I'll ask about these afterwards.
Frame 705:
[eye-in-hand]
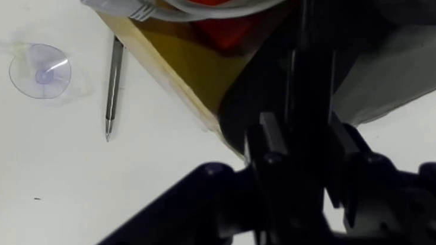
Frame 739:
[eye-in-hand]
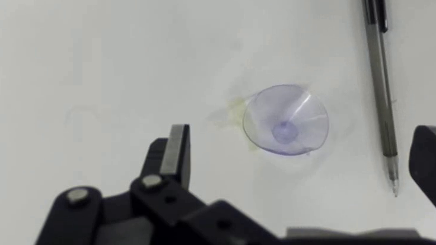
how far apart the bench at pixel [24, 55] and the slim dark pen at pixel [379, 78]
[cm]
I'd say 20.5cm.
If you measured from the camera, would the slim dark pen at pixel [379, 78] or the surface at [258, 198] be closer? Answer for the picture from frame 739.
The slim dark pen at pixel [379, 78] sits closer.
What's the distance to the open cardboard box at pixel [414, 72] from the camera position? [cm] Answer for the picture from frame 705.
The depth is 21.5cm.
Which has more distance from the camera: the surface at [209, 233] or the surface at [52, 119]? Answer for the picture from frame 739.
My answer is the surface at [52, 119].
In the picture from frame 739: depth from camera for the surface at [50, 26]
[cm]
About 22.8cm.
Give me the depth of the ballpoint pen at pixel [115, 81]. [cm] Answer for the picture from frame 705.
The ballpoint pen at pixel [115, 81] sits about 33.2cm away.
